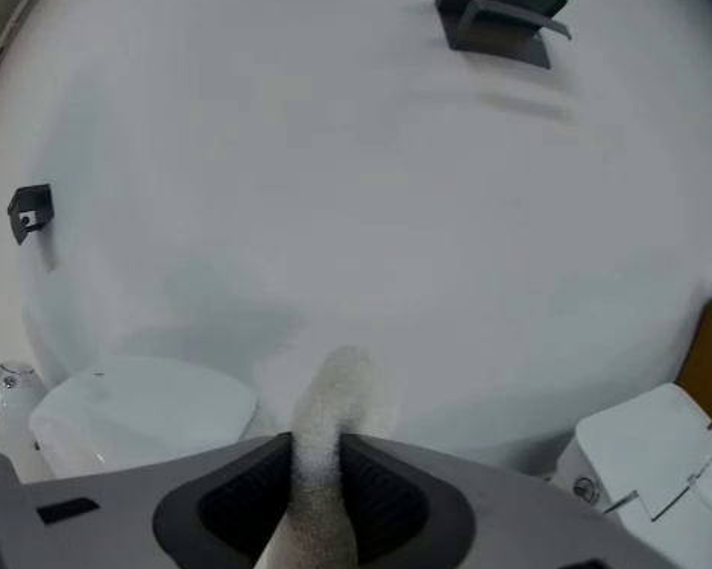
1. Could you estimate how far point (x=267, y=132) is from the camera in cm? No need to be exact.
33
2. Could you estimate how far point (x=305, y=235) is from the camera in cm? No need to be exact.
37
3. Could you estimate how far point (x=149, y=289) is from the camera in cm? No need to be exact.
39
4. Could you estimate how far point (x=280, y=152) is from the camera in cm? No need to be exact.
34
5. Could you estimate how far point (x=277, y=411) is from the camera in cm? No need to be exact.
45
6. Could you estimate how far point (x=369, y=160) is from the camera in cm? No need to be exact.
34
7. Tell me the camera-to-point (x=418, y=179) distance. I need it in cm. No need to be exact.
35
